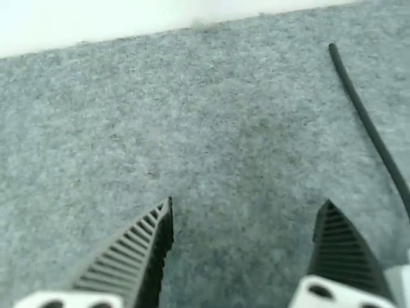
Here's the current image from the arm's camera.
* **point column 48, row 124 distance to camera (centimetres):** 16.3
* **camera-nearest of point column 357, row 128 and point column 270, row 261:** point column 270, row 261
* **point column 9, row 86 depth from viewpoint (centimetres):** 17.8
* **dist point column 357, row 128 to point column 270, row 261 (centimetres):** 8.7
